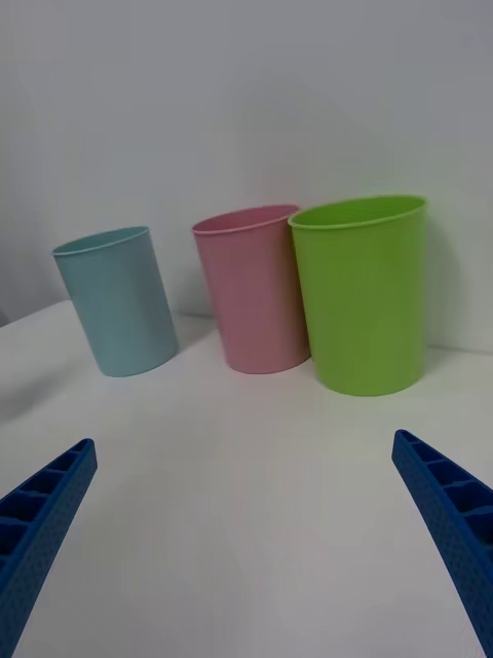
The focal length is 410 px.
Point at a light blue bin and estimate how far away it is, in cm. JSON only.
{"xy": [118, 302], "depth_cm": 60.9}
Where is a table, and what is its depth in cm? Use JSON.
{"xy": [248, 494], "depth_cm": 40.9}
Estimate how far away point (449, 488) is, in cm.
12.0
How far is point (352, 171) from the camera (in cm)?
52.0
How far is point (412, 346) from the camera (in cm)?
48.5
